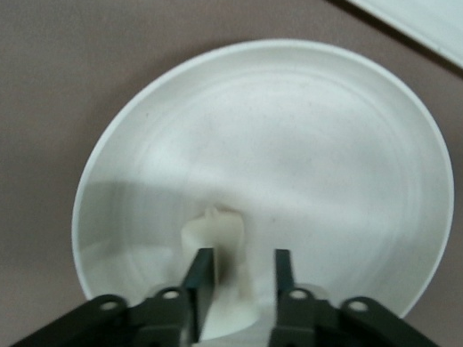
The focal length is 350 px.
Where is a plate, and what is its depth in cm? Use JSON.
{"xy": [334, 158], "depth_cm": 18.4}
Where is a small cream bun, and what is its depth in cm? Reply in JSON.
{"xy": [218, 238], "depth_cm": 17.3}
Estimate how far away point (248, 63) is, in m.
0.156
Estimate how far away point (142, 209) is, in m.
0.174
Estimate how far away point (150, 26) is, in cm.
15.8
